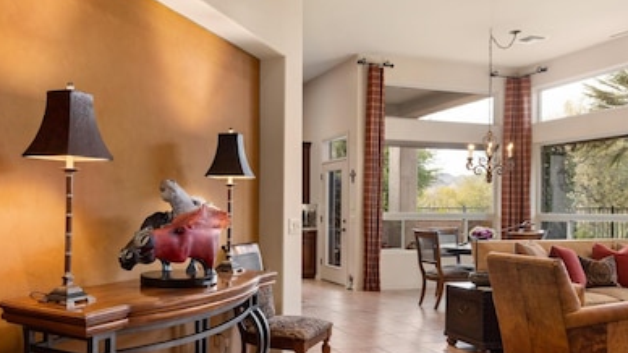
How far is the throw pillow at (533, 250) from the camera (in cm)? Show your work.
Endpoints: (515, 245), (547, 251)
Actual size: about 31.2 cm
Size in the image = sqrt((547 - 515)^2 + (251 - 245)^2) = 33 px
Focal length: about 530 px
Distance from the camera = focal length * actual size / size in the image = 530 * 31.2 / 33 = 501.1 cm
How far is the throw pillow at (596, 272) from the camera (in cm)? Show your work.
Endpoints: (582, 266), (615, 266)
Actual size: about 32.7 cm
Size in the image = 615 - 582 = 33 px
Distance from the camera = focal length * actual size / size in the image = 530 * 32.7 / 33 = 525.2 cm
